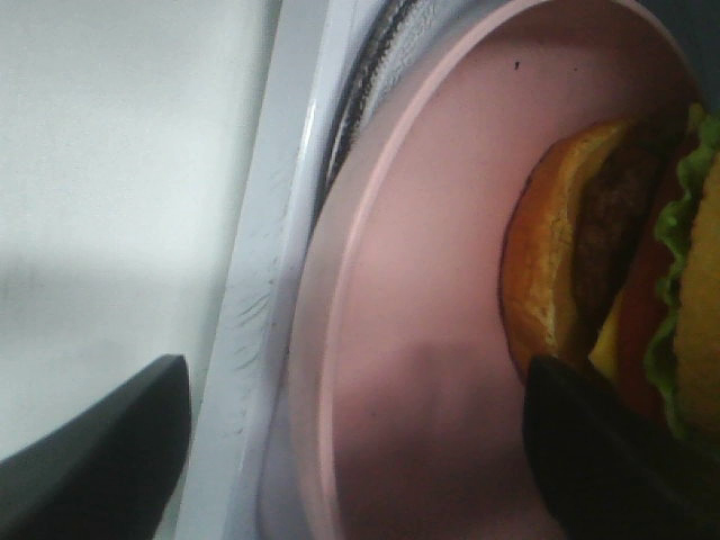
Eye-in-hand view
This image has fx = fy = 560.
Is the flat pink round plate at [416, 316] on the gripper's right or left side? right
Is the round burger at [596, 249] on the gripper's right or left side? right
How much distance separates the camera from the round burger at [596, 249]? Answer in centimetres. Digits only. 16.4
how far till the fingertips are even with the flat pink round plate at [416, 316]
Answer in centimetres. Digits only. 5.3
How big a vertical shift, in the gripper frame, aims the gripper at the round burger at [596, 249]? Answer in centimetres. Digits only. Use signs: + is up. 1.3
